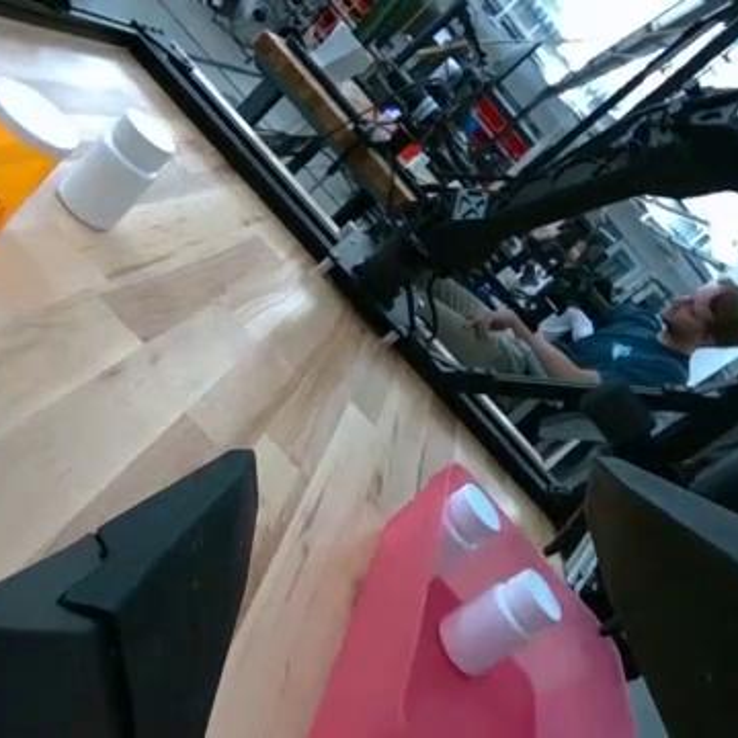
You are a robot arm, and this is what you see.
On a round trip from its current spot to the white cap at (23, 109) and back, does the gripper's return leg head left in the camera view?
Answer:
no
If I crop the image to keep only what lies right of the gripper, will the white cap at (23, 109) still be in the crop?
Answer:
no
